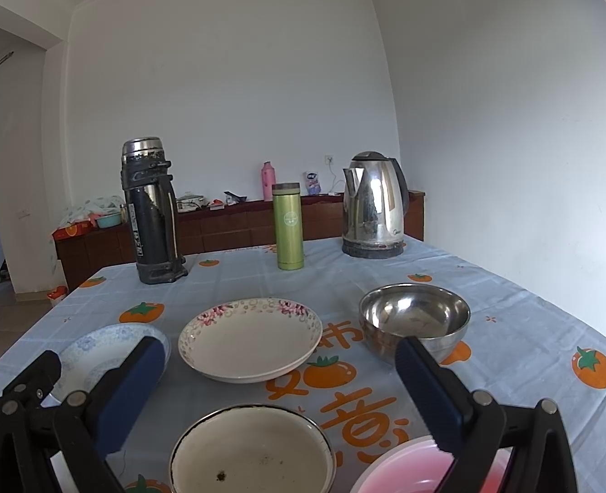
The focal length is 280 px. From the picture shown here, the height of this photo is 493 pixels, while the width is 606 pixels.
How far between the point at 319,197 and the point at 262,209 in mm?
557

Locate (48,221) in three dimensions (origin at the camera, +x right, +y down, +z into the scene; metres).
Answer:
(-2.860, -0.338, 2.168)

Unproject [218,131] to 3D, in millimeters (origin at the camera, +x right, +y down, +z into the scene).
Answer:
(-776, -1102, 2397)

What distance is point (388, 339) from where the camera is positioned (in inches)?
10.10

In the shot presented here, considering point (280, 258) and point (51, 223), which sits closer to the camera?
point (280, 258)

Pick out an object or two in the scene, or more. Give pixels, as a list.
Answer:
- pink plastic bowl (404,489)

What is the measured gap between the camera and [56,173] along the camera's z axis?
6.813 ft

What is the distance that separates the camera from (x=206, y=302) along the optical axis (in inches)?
18.33

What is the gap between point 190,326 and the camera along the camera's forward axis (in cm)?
32.9

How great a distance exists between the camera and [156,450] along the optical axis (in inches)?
6.60

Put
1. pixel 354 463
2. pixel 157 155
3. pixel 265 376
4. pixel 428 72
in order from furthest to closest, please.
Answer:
1. pixel 428 72
2. pixel 157 155
3. pixel 265 376
4. pixel 354 463

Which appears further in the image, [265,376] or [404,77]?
[404,77]

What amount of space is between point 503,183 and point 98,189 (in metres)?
3.536

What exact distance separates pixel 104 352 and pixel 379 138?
2904 millimetres

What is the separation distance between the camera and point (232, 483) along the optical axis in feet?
0.483

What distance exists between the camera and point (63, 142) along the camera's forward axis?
80.39 inches

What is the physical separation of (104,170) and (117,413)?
3065 millimetres

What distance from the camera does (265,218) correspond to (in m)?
2.301
